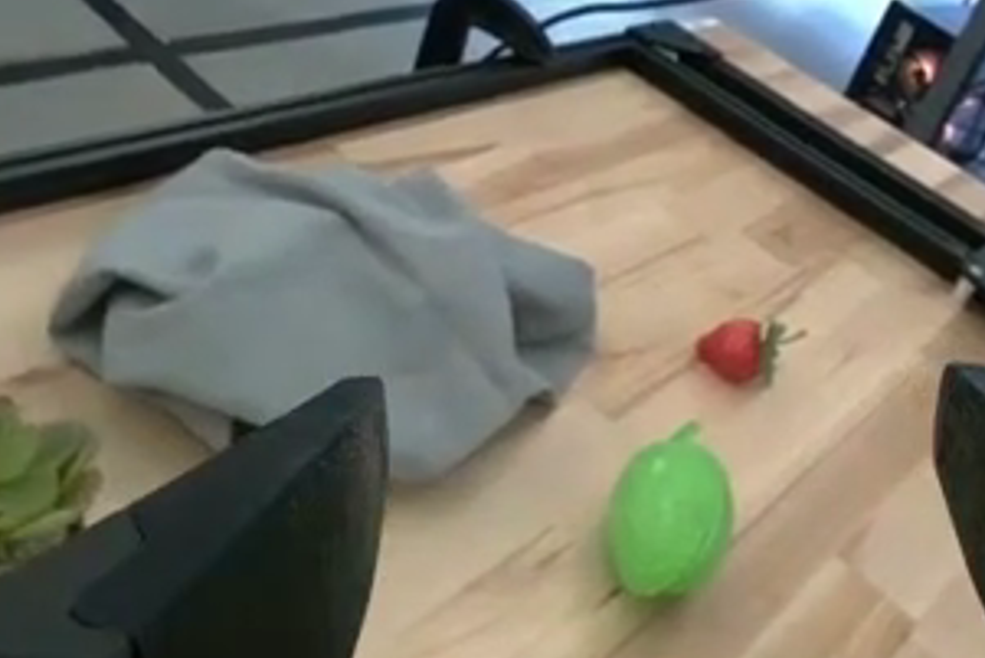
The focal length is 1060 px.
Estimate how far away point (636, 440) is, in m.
0.495
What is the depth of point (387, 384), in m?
0.421
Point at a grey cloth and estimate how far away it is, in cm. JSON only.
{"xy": [283, 276], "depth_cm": 42.1}
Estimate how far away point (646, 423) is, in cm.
50.9
